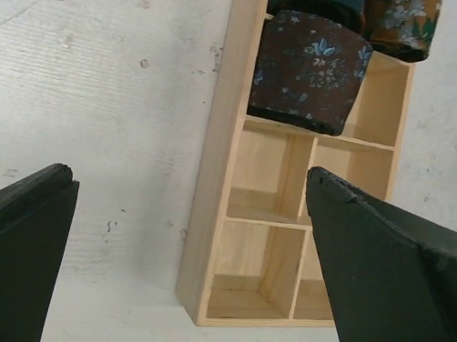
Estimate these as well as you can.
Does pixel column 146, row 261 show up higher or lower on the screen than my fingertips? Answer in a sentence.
Pixel column 146, row 261 is lower in the photo.
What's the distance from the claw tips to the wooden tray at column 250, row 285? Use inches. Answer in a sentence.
Measured from the fingertips, the wooden tray at column 250, row 285 is 9.6 inches away.
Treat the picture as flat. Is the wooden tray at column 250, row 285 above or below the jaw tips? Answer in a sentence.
In the picture, the wooden tray at column 250, row 285 is below the jaw tips.
